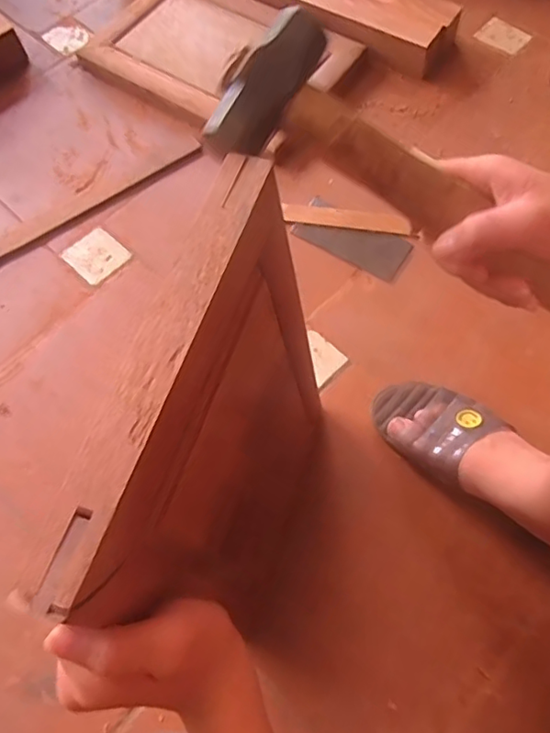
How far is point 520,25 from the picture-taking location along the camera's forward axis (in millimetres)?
846

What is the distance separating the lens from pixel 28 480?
638mm

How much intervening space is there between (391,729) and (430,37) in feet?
2.753

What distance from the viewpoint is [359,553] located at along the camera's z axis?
0.587m

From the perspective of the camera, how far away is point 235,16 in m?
0.872

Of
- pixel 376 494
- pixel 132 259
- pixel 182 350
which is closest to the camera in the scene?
pixel 182 350

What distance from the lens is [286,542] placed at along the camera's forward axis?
58.5cm

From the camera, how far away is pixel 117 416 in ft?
0.854

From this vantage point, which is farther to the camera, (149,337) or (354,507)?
(354,507)

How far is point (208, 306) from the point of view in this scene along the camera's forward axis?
0.277 metres

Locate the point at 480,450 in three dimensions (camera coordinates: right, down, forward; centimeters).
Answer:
(19.1, 7.8, 53.0)

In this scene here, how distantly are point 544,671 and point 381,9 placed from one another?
2.784 feet

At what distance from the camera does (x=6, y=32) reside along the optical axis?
87.3 cm

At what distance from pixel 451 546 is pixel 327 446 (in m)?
0.160

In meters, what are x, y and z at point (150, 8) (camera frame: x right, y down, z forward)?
(-0.200, -0.574, 0.905)

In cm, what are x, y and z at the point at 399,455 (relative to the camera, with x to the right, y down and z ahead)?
(13.4, 9.5, 61.5)

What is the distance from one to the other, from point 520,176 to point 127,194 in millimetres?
583

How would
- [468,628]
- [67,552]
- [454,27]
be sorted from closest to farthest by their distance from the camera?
1. [67,552]
2. [468,628]
3. [454,27]

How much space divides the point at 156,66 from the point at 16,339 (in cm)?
45.3

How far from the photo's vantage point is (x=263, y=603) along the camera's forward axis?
55.5cm

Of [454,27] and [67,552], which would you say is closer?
[67,552]

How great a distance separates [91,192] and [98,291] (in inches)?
6.39
